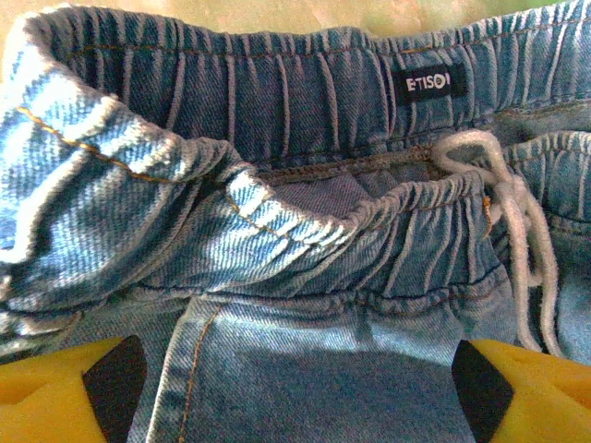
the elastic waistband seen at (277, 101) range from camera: 13.4 cm.
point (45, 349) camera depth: 8.7 cm.
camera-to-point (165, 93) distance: 11.8 cm.
